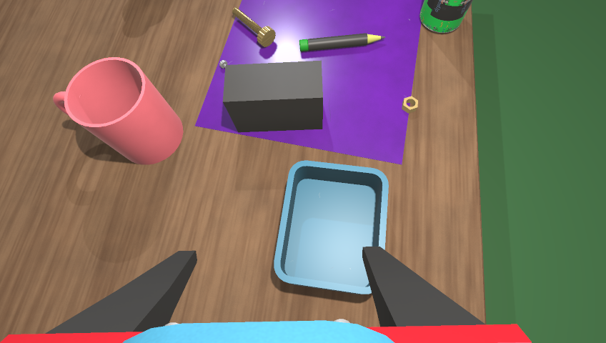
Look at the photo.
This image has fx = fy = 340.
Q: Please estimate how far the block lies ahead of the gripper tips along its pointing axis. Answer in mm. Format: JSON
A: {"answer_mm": 228}
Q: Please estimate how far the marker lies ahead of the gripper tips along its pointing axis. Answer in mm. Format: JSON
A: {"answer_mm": 336}
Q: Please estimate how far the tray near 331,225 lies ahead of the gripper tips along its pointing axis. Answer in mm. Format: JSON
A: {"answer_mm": 205}
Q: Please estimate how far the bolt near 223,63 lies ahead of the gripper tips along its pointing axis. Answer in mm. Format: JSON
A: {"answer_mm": 331}
